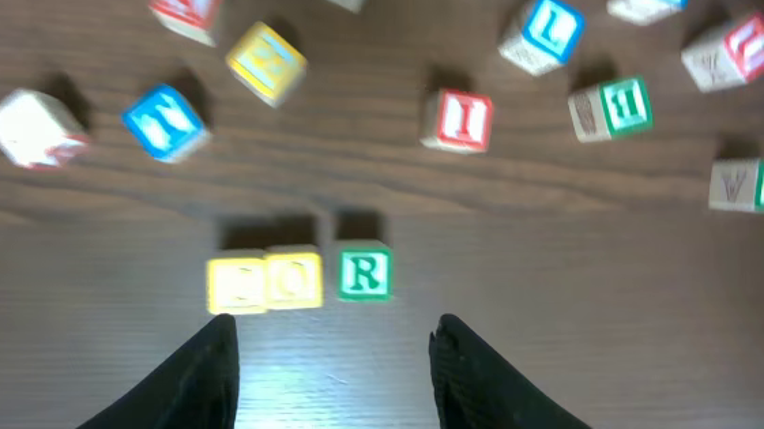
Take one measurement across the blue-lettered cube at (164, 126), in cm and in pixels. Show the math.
Real span ~ 3.2 cm
Edges: (143, 144), (190, 106)
Span in the image = sqrt((190 - 143)**2 + (144 - 106)**2) = 60 px
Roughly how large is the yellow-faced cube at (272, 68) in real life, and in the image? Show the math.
Real span ~ 3.6 cm
Edges: (241, 41), (292, 86)
Span in the image = sqrt((292 - 241)**2 + (86 - 41)**2) = 68 px
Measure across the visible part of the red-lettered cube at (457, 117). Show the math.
Real span ~ 3.3 cm
Edges: (453, 150), (461, 93)
Span in the image = sqrt((461 - 453)**2 + (150 - 93)**2) = 58 px
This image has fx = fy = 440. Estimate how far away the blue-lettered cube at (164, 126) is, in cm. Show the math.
Distance from the camera = focal length * real span / span in the image = 440 * 3.2 / 60 = 23.5 cm
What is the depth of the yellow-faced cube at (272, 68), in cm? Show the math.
Distance from the camera = focal length * real span / span in the image = 440 * 3.6 / 68 = 23.3 cm
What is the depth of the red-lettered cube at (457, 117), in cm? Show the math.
Distance from the camera = focal length * real span / span in the image = 440 * 3.3 / 58 = 25.0 cm
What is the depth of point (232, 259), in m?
0.240
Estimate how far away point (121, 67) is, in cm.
26.2
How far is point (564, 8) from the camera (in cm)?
25.7
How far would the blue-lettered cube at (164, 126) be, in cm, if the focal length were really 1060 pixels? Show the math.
Distance from the camera = focal length * real span / span in the image = 1060 * 3.2 / 60 = 56.5 cm
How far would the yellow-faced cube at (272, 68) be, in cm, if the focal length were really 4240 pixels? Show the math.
Distance from the camera = focal length * real span / span in the image = 4240 * 3.6 / 68 = 224.5 cm
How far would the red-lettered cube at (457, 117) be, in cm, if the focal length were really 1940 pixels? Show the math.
Distance from the camera = focal length * real span / span in the image = 1940 * 3.3 / 58 = 110.4 cm
